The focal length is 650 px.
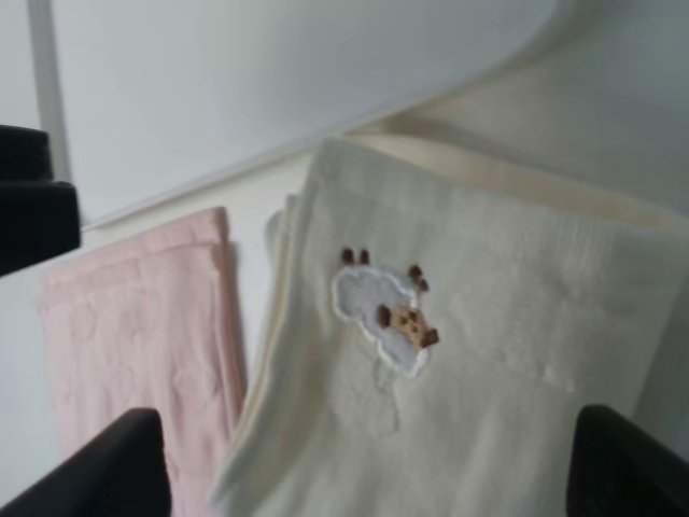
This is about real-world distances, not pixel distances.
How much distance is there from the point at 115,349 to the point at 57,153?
14.5 centimetres

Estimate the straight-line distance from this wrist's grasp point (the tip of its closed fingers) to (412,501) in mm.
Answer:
134

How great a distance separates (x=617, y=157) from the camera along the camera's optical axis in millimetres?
180

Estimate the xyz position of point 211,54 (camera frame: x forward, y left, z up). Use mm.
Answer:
(316, 64, 101)

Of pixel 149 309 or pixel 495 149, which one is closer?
pixel 495 149

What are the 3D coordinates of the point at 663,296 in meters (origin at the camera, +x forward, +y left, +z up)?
(0.173, -0.085, -0.009)

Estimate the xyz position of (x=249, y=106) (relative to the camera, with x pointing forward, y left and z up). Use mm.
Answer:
(298, 43, 72)

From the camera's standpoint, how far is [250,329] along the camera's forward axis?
1.027 feet

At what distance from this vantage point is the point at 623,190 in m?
0.18

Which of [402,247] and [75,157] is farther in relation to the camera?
[75,157]

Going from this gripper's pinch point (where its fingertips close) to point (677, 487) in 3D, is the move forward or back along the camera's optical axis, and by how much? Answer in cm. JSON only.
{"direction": "back", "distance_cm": 3.2}

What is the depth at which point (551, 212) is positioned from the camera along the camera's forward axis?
0.637 feet

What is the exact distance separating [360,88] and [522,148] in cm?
7.4

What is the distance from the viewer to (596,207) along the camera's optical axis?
0.18m

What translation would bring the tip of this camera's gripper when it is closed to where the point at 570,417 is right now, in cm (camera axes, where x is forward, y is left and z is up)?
(7.3, -6.2, -1.4)

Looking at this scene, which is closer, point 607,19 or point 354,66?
point 607,19

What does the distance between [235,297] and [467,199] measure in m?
0.14

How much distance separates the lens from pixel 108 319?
0.43 meters

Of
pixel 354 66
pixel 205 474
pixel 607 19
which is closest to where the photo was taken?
pixel 607 19

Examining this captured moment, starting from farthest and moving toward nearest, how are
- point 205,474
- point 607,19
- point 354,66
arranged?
point 205,474 → point 354,66 → point 607,19

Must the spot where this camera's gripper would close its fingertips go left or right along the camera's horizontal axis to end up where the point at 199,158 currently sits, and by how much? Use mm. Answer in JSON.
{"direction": "left", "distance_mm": 78}

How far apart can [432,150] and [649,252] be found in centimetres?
8.0

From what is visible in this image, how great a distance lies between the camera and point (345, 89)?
253 mm

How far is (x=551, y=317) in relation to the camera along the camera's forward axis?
19.3 cm

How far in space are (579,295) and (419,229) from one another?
0.06m

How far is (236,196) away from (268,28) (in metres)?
0.08

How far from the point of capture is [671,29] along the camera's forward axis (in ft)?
0.55
